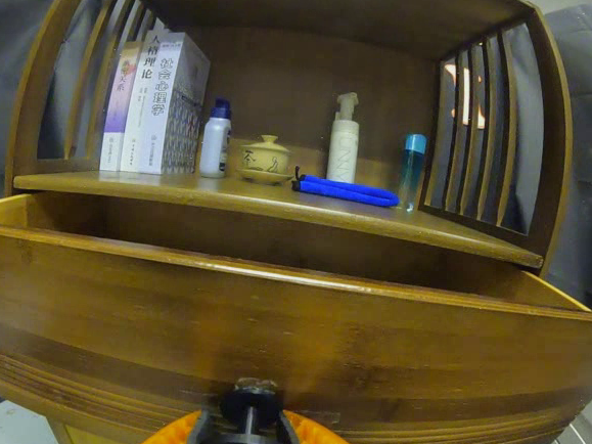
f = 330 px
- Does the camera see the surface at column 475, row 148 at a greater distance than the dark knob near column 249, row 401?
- yes
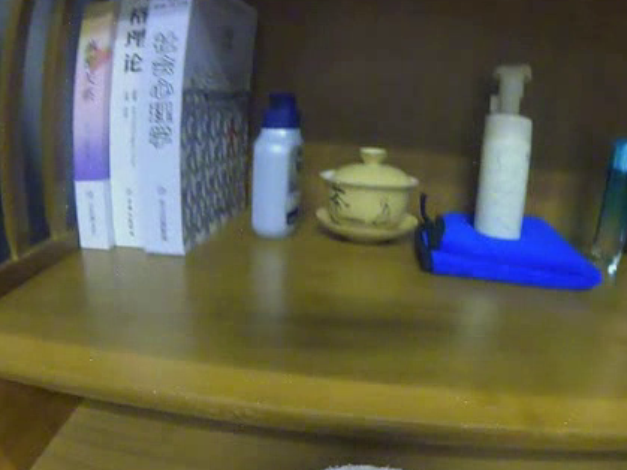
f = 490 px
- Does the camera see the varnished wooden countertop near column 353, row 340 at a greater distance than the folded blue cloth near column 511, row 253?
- no
